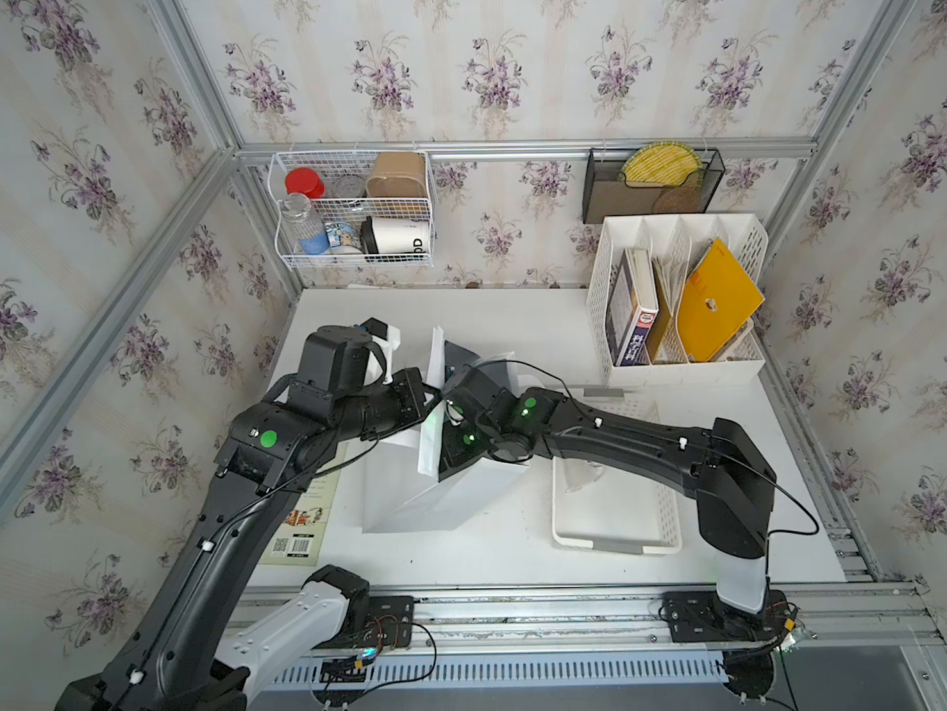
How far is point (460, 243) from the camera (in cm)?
117.2
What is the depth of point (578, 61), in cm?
87.0
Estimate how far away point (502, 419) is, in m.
0.621
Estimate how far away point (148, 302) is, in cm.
70.4
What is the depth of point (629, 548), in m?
0.746
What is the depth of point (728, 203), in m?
1.093
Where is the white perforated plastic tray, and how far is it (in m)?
(604, 510), 0.857 m
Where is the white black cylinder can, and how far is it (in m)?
(377, 235), 0.930 m
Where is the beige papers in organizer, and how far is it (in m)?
(670, 269), 0.943 m
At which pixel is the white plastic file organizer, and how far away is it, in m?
(674, 299), 0.887 m
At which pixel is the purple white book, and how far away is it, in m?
(629, 319), 0.899 m
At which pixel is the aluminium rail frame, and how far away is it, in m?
(771, 623), 0.736 m
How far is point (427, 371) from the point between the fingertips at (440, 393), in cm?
3.6
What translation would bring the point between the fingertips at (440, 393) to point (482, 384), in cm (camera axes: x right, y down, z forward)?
6.1, -1.9, -4.3
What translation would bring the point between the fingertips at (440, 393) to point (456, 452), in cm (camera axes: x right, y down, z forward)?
1.8, 9.3, 4.0
